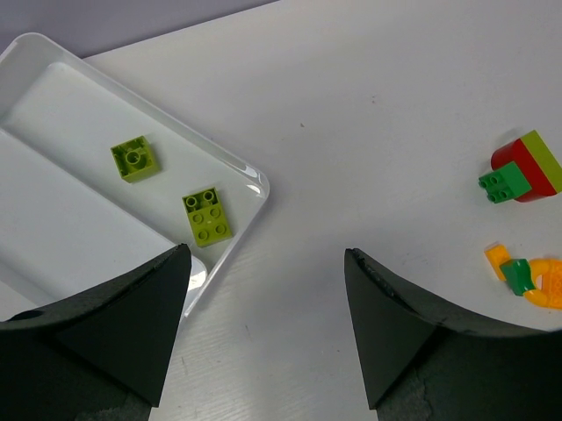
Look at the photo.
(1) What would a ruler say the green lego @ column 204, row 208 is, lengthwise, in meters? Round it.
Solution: Estimated 0.05 meters.
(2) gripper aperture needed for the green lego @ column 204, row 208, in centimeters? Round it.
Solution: Something like 3 centimeters.
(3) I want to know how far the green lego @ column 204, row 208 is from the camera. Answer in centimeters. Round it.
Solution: Roughly 31 centimeters from the viewpoint.
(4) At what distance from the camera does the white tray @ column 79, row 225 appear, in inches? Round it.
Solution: It's 13 inches away.
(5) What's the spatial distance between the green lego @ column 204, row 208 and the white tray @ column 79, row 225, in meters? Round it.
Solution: 0.12 meters or so.
